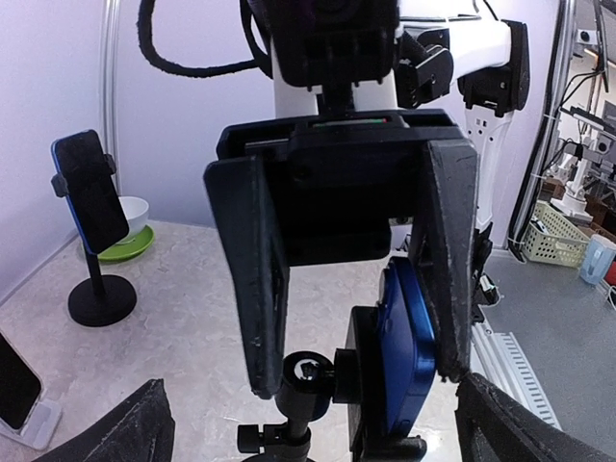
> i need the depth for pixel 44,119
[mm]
473 mm.
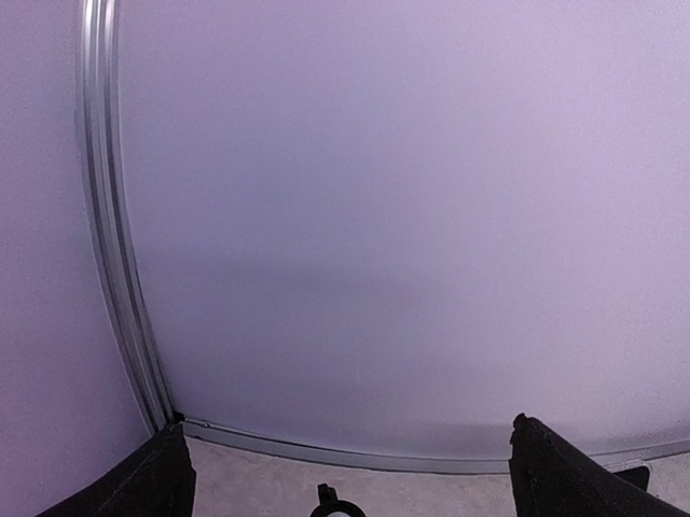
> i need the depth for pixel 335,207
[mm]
311 mm.
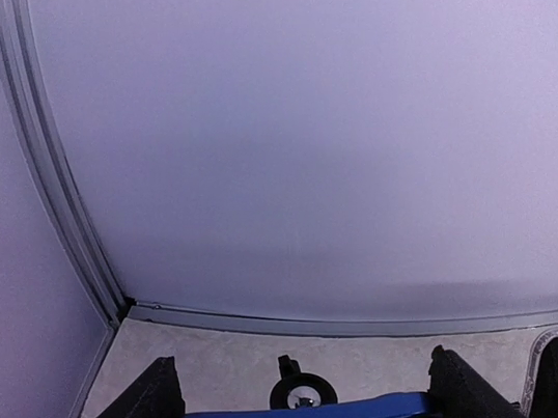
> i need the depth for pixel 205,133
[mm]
306 mm.
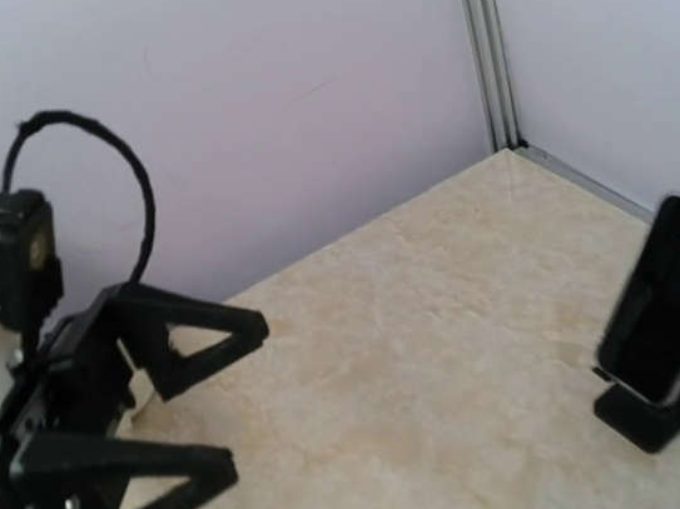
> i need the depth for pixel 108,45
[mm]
632 mm.
